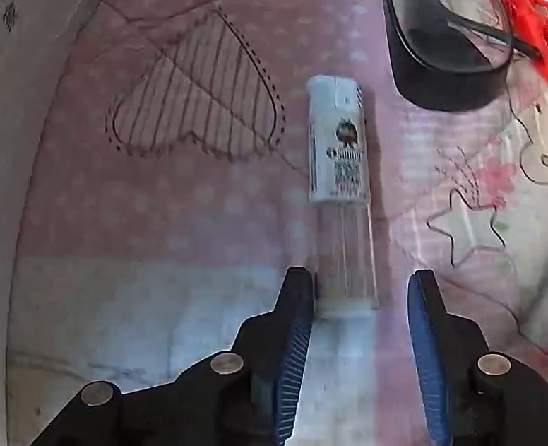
Q1. Which is the more faraway one, the surface at 410,184 or the surface at 109,408?
A1. The surface at 410,184.

Q2. What's the camera's distance to the surface at 159,302 in centimetres? No need to be exact. Write numbers in words.
A2. Thirteen centimetres.

Q3. farther from camera: the surface at 242,111 than the surface at 517,313? Yes or no?
A3. Yes.

